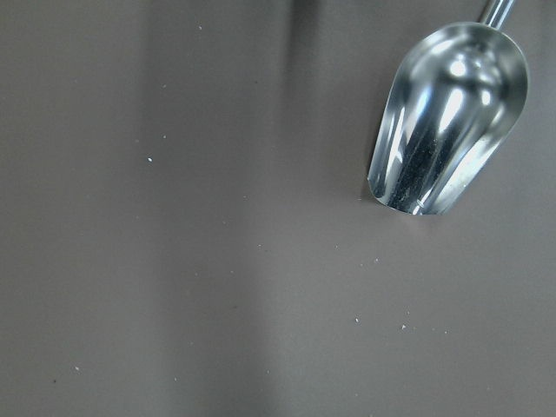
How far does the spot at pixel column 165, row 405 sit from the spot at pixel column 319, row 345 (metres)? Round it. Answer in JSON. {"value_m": 0.15}
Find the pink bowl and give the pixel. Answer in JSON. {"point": null}
